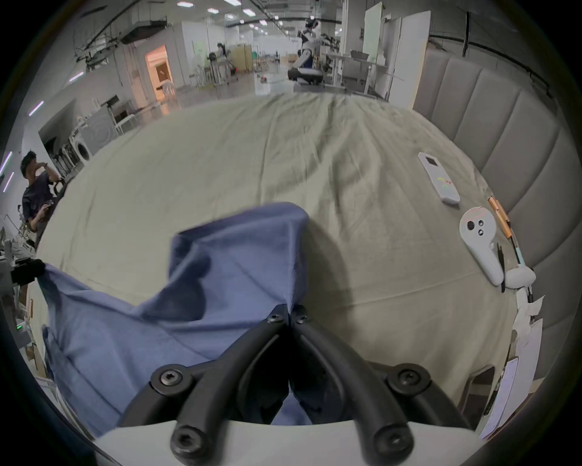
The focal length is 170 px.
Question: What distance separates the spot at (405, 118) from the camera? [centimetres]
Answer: 43.6 cm.

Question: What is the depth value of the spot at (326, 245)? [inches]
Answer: 7.3 in.

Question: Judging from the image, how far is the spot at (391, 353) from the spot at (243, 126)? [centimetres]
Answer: 48.7 cm.

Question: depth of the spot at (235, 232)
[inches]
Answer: 7.1 in.

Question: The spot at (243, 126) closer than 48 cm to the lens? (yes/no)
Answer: Yes.

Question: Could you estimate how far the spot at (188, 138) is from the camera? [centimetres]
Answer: 34.9 cm.

